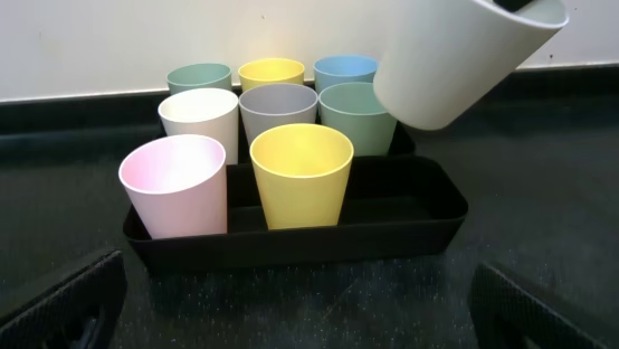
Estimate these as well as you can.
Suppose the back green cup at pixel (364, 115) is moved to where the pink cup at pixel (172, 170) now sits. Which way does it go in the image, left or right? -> Left
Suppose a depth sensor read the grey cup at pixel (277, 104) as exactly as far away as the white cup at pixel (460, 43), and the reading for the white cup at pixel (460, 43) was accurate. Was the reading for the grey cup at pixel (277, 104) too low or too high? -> Too low
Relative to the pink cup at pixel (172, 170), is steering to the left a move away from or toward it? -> Toward
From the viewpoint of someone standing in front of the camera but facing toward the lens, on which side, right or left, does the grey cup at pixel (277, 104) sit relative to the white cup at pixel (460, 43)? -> Right
